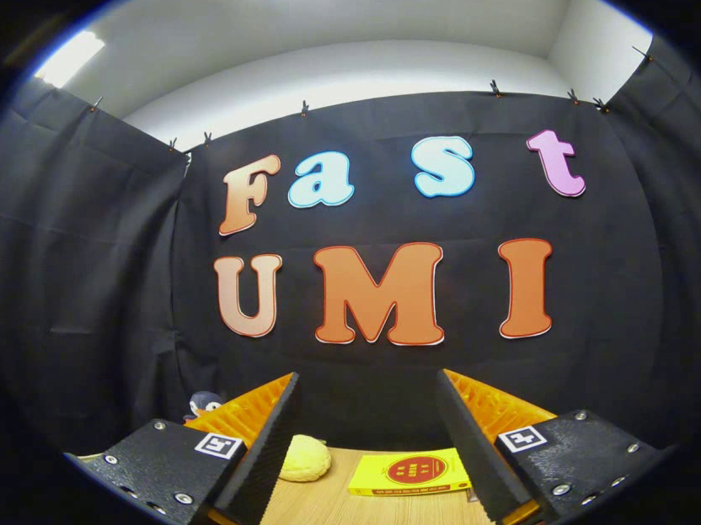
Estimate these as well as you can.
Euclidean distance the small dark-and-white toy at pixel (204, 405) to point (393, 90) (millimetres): 1391
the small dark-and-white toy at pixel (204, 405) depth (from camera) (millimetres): 546
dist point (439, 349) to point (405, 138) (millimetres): 708
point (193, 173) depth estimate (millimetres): 1090
